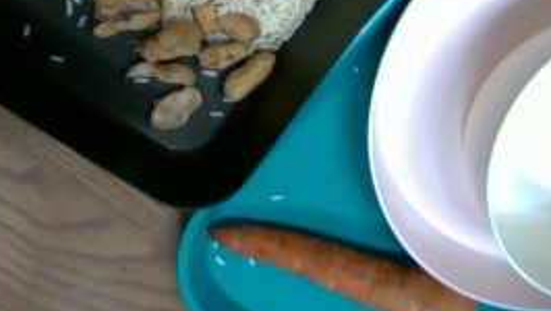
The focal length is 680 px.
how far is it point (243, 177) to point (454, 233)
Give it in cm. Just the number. 11.2
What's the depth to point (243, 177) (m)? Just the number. 0.271
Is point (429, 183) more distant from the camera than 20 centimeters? Yes.
